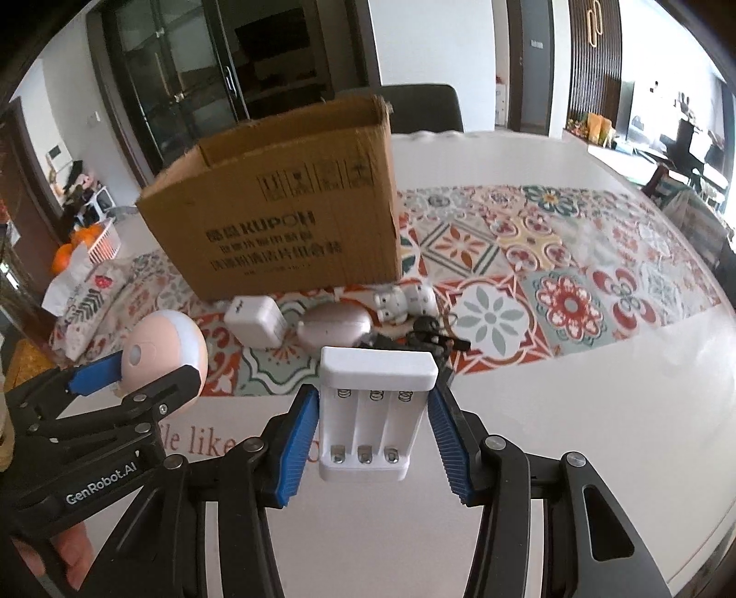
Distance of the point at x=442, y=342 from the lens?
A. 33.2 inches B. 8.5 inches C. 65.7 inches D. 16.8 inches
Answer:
B
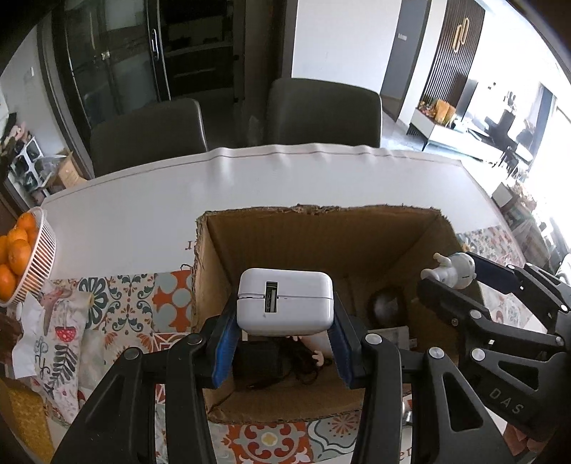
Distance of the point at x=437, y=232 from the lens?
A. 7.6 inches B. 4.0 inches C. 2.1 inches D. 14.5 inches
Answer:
A
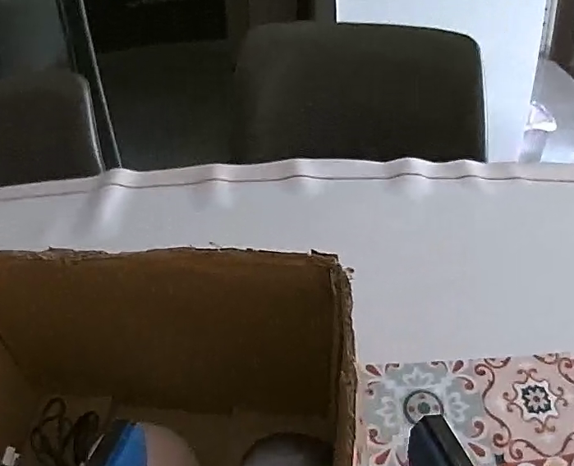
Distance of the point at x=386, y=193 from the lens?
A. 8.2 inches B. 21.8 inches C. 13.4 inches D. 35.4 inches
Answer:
B
